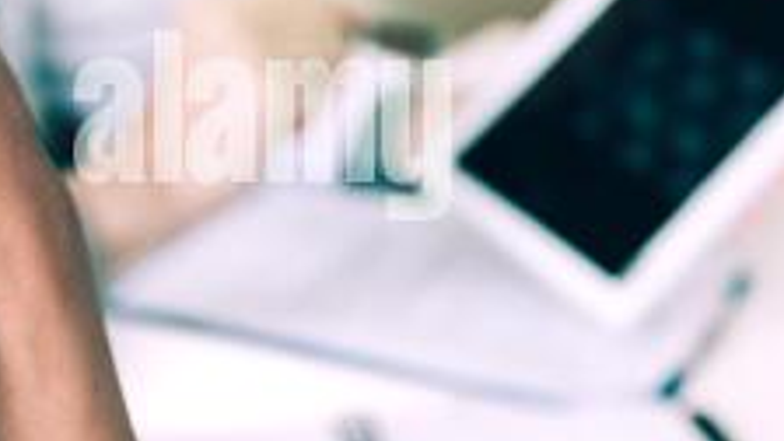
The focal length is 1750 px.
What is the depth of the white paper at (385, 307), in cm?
75.7
